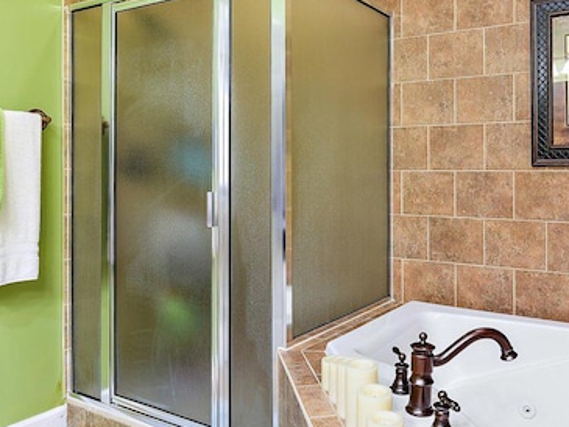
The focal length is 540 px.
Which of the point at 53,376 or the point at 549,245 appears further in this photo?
the point at 53,376

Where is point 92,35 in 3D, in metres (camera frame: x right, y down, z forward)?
(-0.86, -0.81, 2.61)

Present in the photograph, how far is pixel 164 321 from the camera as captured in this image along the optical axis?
232 centimetres

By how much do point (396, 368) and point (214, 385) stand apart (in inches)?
32.7

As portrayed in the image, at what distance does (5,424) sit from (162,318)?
882 mm

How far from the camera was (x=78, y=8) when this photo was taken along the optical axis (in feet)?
8.72

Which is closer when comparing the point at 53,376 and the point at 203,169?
the point at 203,169

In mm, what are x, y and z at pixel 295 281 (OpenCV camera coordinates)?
(45, 247, 1976)

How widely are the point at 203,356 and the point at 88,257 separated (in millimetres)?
845

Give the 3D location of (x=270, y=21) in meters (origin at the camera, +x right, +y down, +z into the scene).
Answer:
(-0.04, -0.68, 1.95)

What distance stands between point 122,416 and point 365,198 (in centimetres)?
143

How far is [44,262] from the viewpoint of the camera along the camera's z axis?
2657 millimetres

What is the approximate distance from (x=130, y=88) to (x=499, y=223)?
1.70 meters

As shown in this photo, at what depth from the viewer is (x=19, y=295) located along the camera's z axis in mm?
2577

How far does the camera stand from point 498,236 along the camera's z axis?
89.2 inches

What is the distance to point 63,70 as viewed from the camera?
8.88ft

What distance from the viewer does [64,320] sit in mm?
2738

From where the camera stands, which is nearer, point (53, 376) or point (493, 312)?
point (493, 312)

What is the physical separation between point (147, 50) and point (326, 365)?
5.03 feet

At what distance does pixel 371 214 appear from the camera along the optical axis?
2.46 meters

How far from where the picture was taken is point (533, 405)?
6.14ft
